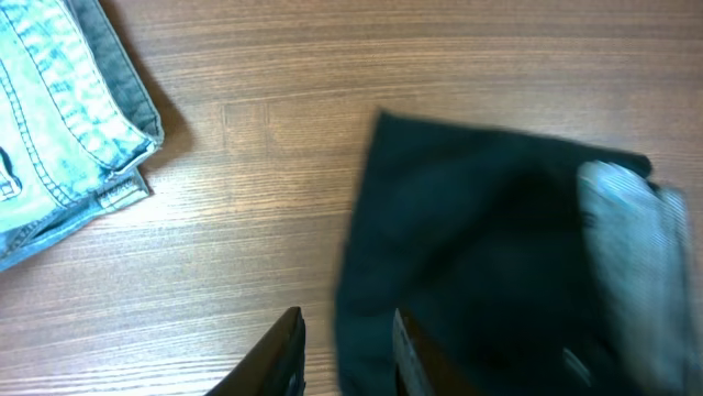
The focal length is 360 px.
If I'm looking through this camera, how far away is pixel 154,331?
30.7 cm
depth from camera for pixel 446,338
32.8 cm
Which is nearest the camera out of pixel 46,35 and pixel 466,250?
Pixel 46,35
